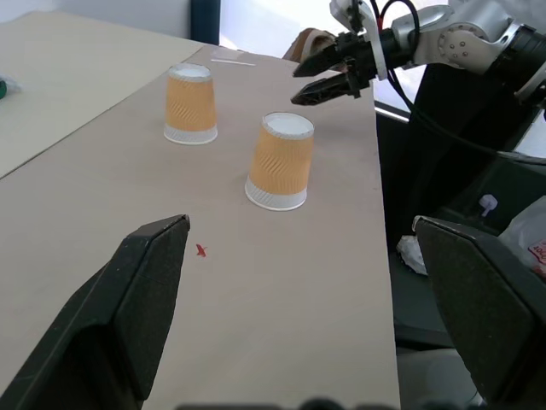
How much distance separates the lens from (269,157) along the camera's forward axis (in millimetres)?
326

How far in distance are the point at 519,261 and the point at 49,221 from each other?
1.116ft

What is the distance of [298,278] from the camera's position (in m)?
0.287

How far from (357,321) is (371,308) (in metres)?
0.019

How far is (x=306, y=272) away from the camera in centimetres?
29.3

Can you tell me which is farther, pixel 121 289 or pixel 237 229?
pixel 237 229

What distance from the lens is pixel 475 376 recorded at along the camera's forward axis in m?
0.073

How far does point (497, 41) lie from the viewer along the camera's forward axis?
348mm

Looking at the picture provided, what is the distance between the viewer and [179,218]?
98mm

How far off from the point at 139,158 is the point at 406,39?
339mm

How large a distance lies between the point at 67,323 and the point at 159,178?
12.74 inches

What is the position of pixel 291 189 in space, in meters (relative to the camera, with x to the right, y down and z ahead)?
(0.018, -0.018, 0.347)

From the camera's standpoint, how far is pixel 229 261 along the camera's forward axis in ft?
0.953

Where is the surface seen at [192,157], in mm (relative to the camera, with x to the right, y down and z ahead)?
(-98, -58, 405)

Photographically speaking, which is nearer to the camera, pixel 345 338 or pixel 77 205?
pixel 345 338

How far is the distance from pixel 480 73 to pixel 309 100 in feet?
0.671

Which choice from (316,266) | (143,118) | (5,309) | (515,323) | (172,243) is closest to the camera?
(515,323)

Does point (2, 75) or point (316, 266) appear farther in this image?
point (2, 75)

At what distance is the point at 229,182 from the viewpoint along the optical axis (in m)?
0.378

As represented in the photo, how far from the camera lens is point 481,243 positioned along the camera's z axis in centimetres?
7.3

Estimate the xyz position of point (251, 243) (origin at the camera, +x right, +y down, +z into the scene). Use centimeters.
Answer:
(-2.1, 3.4, 31.1)

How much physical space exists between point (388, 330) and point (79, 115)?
0.450 m

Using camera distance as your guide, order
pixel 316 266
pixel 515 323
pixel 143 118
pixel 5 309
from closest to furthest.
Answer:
pixel 515 323
pixel 5 309
pixel 316 266
pixel 143 118
